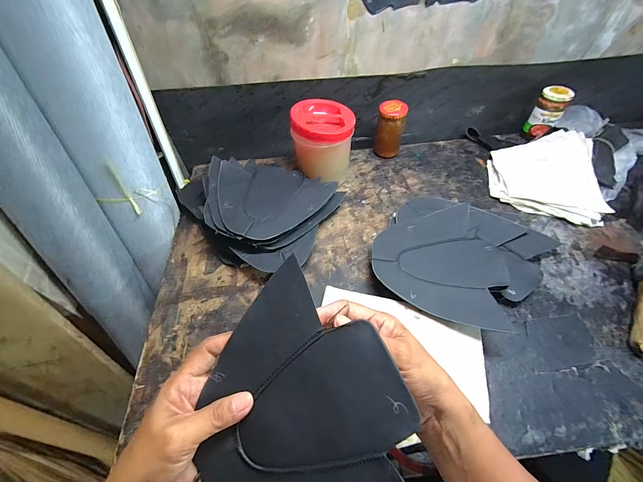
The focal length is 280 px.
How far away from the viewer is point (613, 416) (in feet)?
1.108

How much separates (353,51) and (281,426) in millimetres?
656

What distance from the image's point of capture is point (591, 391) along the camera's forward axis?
1.168 feet

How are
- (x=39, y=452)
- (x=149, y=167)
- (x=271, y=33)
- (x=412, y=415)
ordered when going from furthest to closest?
(x=39, y=452) > (x=271, y=33) > (x=149, y=167) > (x=412, y=415)

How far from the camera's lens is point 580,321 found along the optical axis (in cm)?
41.3

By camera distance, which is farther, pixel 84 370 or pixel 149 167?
pixel 84 370

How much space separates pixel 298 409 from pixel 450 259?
1.089ft

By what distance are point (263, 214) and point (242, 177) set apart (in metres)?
0.108

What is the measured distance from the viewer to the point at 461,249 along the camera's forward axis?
0.459m

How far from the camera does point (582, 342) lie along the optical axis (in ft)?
1.296

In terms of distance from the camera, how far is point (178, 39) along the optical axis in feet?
1.772

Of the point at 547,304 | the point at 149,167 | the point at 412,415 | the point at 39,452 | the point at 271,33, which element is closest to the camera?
the point at 412,415

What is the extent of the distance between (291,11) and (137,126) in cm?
34.6

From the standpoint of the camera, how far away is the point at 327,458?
0.209 meters

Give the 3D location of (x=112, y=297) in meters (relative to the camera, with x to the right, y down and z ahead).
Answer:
(-0.375, 0.102, 0.506)

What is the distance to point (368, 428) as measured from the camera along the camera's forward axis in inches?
7.91

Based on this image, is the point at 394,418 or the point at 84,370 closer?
the point at 394,418

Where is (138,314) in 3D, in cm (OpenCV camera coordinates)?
(-35.7, 14.4, 55.0)

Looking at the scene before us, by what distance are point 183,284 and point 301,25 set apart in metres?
0.527

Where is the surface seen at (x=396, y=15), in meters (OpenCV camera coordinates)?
(0.144, -0.433, 0.541)

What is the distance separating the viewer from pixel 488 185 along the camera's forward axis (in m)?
0.602

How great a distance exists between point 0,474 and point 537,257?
122.4 cm

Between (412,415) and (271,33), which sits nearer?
(412,415)
